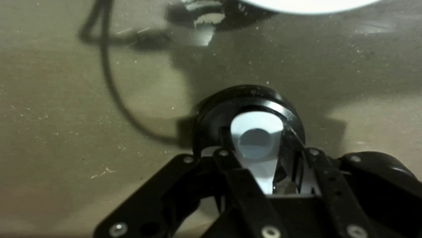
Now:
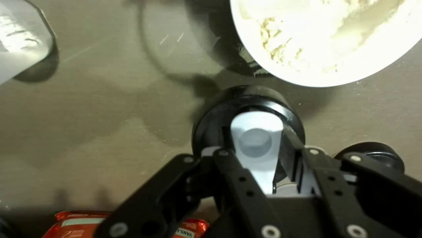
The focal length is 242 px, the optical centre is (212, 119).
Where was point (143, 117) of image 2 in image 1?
[17, 90]
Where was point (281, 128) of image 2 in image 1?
moved
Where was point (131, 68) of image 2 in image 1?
out of view
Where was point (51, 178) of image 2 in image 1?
out of view
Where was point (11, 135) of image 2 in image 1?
out of view
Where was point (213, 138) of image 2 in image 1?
moved
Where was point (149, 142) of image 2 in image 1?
[32, 135]
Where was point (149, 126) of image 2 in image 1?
[29, 108]
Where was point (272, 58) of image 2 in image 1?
out of view
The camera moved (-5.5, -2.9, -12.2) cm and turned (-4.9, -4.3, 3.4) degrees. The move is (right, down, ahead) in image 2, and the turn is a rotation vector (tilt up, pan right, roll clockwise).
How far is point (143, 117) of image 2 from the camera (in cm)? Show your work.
Same point in image 1: (17, 90)
Lens distortion: small
Corrected for the turn = (17, 90) rotated by (4.9, 4.3, -3.4) degrees = (41, 82)
Parallax in x = 41 - 143 = -102 px
Pixels from centre = 41 - 212 = -171 px
Depth = (focal length * move right - pixels from centre * move ahead) / parallax = (242 * (-5.5) - (-171) * (-12.2)) / (-102) = (-1331 - 2086.2) / (-102) = -3417.2 / (-102) = 33.5 cm
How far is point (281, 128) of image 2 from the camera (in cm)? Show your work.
Same point in image 1: it moved, so can't triangulate
Depth ≈ 16.6 cm
